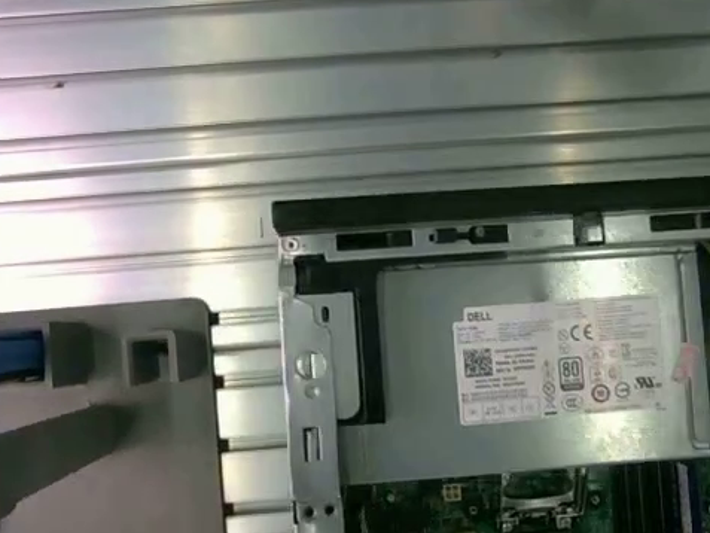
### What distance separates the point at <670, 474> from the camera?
Around 33.8 centimeters.

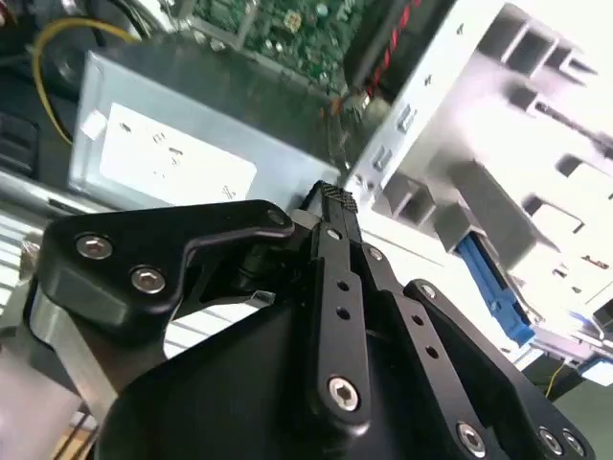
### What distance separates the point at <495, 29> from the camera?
Around 29.4 centimeters.

